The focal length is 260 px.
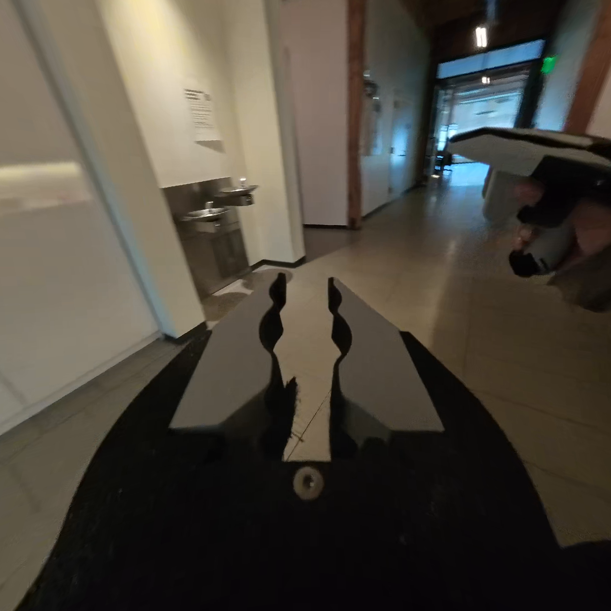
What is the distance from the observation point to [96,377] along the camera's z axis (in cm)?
168.7

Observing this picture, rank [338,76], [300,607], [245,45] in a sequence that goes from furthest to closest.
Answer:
[338,76] → [245,45] → [300,607]

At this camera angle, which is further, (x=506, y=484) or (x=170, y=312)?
(x=170, y=312)

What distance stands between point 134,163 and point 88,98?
303 millimetres

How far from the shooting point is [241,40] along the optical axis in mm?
2184

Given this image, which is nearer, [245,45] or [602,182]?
[602,182]

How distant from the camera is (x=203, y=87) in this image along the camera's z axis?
7.102 ft

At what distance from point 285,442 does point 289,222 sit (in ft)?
7.291

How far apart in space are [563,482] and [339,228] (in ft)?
13.073

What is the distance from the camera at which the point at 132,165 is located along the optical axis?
146.0cm

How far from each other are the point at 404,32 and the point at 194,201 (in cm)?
539.1

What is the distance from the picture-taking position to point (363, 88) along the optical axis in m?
3.355

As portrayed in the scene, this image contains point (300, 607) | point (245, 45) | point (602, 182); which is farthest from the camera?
point (245, 45)

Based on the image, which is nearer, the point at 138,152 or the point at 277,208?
the point at 138,152

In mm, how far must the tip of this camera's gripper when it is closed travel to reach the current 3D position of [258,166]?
2919

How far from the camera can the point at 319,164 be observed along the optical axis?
4045 mm

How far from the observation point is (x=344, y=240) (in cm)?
380.1

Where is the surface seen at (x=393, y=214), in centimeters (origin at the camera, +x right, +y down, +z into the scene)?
(169.1, -173.4, 490.9)

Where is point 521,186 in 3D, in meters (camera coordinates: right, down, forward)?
(0.170, -0.094, 0.202)

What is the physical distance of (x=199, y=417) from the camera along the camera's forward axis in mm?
65

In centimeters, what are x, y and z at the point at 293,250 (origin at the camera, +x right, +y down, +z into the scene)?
(-14.1, -63.0, 294.2)

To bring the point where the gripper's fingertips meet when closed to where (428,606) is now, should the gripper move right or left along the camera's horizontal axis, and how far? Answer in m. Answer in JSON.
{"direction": "right", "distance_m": 0.017}

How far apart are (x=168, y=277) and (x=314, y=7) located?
3.904 meters

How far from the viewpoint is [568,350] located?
4.910ft

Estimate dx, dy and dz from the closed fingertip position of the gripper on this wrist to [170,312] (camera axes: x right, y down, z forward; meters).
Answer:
(-0.958, 0.064, 1.671)

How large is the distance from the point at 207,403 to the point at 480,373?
1.703 meters

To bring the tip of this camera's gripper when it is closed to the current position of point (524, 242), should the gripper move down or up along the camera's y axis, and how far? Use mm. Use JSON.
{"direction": "up", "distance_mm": 47}
